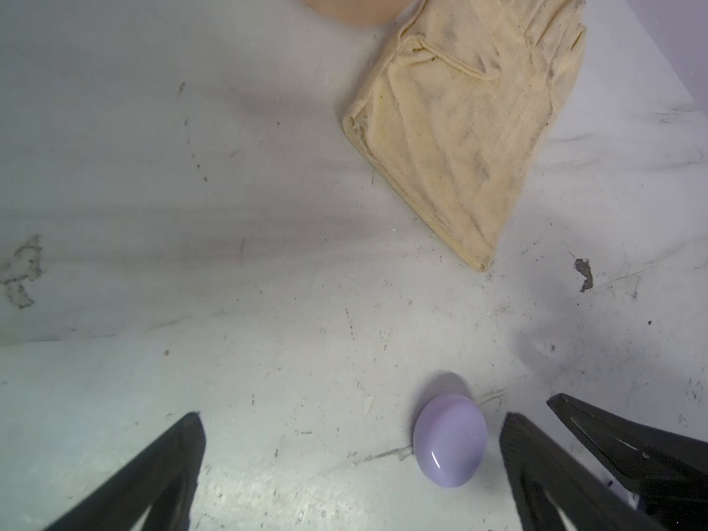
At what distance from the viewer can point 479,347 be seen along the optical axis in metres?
0.211

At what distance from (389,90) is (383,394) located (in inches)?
6.51

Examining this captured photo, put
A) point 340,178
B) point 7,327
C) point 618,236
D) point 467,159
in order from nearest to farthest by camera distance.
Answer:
point 7,327 < point 340,178 < point 467,159 < point 618,236

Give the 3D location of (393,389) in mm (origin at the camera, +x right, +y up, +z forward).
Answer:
(24, -70, 182)

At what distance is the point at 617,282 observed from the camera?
0.285m

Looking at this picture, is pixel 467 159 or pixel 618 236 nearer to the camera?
pixel 467 159

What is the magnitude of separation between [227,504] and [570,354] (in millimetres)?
270

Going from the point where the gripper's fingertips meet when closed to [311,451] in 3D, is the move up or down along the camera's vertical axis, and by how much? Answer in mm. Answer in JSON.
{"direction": "down", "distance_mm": 43}

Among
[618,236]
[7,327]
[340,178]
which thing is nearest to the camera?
[7,327]

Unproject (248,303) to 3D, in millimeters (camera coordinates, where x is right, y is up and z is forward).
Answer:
(-52, -17, 149)

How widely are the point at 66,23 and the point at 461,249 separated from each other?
22.0cm

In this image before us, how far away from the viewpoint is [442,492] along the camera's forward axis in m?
0.196

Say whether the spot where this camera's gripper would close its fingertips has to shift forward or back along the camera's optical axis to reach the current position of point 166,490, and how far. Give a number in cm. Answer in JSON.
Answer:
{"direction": "back", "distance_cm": 1.8}

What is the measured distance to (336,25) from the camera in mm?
169

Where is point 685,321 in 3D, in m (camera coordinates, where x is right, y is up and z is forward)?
(0.386, -0.061, 0.344)

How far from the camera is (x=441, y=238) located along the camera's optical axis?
19.5 cm

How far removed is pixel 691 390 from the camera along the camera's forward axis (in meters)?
0.348

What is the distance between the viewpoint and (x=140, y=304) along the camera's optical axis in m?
0.131

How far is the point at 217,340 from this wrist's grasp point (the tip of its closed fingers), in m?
0.082

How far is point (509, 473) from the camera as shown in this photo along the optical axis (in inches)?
3.63

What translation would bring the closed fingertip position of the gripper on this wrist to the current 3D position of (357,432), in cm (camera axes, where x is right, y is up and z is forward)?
(0.2, -3.9, 7.7)

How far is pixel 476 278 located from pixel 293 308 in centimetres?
13.1

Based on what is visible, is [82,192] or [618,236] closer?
[82,192]

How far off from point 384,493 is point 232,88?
0.735 ft

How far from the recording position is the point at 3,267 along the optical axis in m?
0.114

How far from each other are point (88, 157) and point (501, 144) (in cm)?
23.9

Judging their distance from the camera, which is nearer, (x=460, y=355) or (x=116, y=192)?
(x=116, y=192)
